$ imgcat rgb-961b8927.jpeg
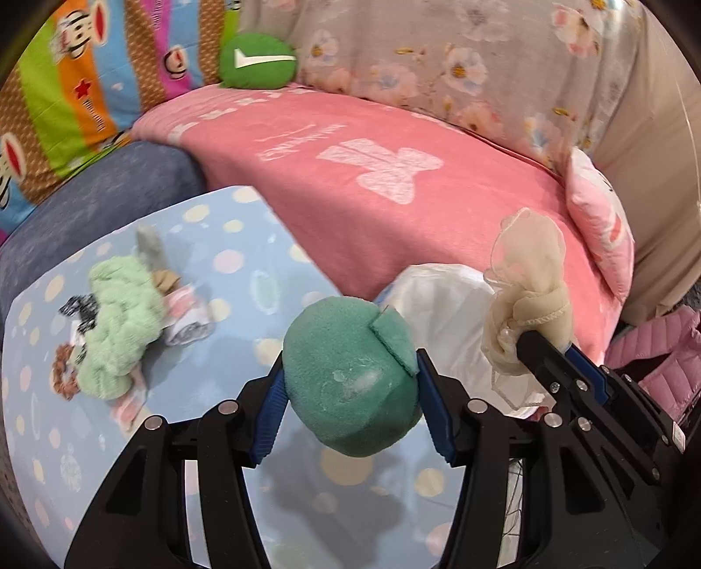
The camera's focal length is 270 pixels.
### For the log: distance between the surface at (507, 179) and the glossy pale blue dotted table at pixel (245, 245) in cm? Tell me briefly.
I'd say 67.4 centimetres.

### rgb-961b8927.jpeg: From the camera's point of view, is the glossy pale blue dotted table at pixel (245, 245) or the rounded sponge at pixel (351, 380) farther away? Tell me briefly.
The glossy pale blue dotted table lies farther out.

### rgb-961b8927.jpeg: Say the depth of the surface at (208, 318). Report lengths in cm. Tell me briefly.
Roughly 27.5 centimetres from the viewpoint.

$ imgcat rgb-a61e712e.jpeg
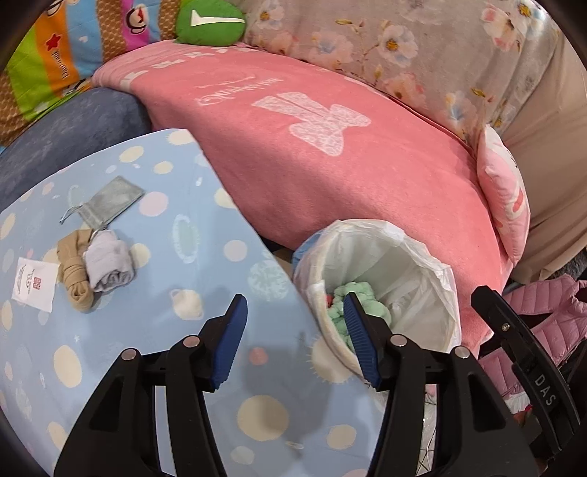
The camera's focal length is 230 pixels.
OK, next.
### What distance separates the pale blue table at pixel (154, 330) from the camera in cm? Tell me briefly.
19.3 centimetres, roughly.

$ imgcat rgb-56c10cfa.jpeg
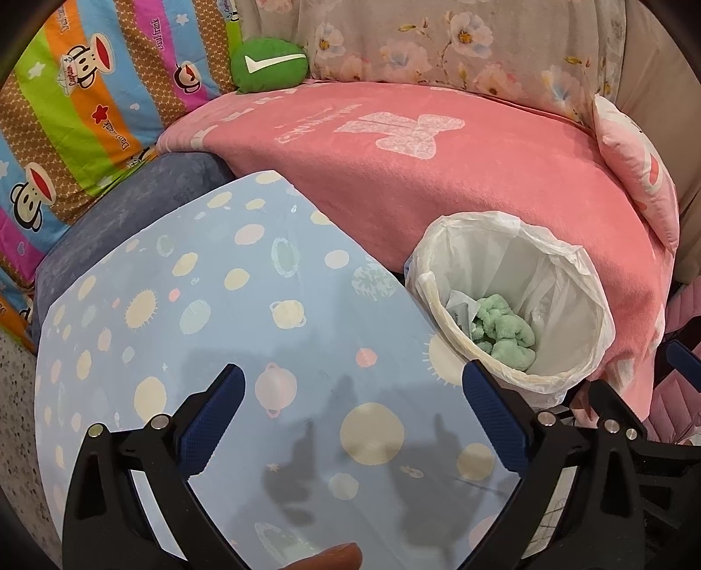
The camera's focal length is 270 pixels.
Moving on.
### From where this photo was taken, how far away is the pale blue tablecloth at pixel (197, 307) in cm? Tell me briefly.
Depth: 28.9 centimetres.

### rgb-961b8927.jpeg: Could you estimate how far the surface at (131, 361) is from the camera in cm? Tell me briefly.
Estimated at 18.8 centimetres.

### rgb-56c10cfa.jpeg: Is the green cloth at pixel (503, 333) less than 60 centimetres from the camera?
Yes.

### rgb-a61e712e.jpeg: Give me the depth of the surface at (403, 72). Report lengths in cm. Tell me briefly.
62.3 centimetres, roughly.

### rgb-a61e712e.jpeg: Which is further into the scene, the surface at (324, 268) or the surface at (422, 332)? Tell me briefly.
It would be the surface at (422, 332).

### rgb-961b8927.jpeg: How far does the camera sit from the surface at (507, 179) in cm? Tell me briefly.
Maybe 61.5 centimetres.

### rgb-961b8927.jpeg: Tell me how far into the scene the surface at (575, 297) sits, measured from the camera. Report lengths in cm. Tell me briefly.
The surface at (575, 297) sits about 38.0 centimetres away.

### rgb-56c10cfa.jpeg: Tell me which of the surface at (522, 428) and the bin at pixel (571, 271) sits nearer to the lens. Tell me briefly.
The surface at (522, 428), by the look of it.

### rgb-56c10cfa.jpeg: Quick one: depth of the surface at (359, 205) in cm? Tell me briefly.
Somewhere near 48.1 centimetres.

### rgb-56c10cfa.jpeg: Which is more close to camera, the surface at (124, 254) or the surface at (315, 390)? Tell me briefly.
The surface at (315, 390), it seems.

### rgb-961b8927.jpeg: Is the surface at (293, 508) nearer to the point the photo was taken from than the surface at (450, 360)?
Yes.

